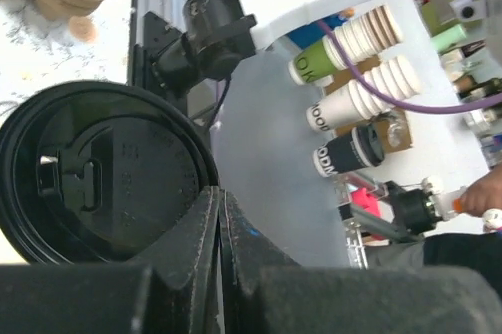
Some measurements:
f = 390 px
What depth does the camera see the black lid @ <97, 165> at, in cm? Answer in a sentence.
The z-distance from the camera to the black lid @ <97, 165> is 15.8 centimeters.
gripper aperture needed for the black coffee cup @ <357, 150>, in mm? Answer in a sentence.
The real width of the black coffee cup @ <357, 150> is roughly 69 millimeters.
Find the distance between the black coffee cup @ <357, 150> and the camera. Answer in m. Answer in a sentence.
The z-distance from the camera to the black coffee cup @ <357, 150> is 0.728 meters.
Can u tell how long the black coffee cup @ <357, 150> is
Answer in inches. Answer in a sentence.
End to end, the black coffee cup @ <357, 150> spans about 5.2 inches.
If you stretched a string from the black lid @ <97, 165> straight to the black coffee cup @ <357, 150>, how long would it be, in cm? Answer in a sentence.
A straight line from the black lid @ <97, 165> to the black coffee cup @ <357, 150> would be 64.5 centimeters long.
